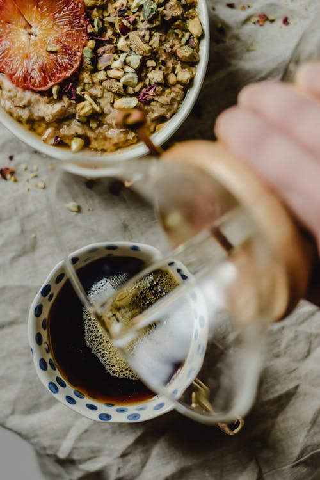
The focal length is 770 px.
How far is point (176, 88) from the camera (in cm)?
43.6
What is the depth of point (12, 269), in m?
0.471
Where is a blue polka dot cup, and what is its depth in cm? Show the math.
Location: (45, 348)
Endpoints: (73, 253), (96, 420)
Apparent span = sqrt((96 - 73)**2 + (420 - 253)**2) = 169 px
True span ~ 9.3 cm
Depth = focal length * true span / apparent span = 770 * 9.3 / 169 = 42.4 cm
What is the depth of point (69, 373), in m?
0.439
